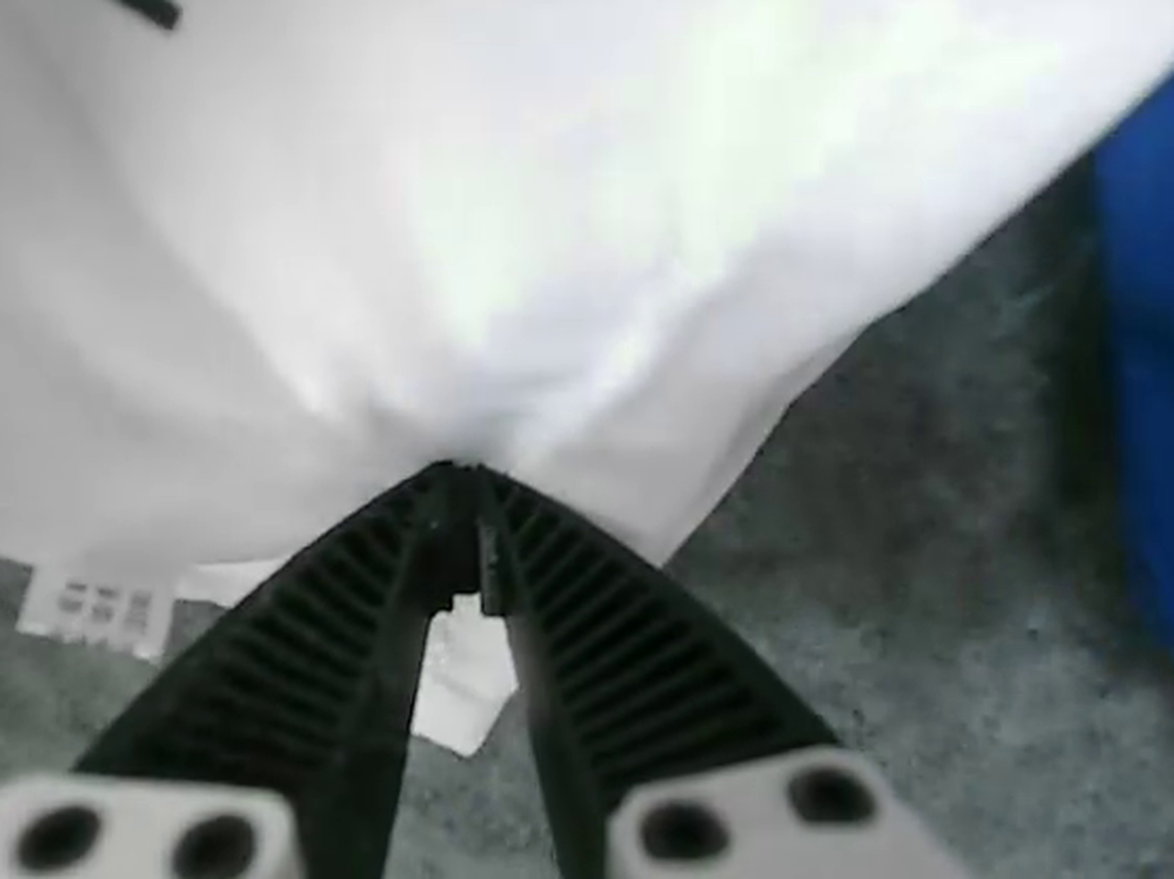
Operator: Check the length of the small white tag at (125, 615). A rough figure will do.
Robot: About 2 cm.
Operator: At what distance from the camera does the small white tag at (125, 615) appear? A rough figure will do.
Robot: About 14 cm.
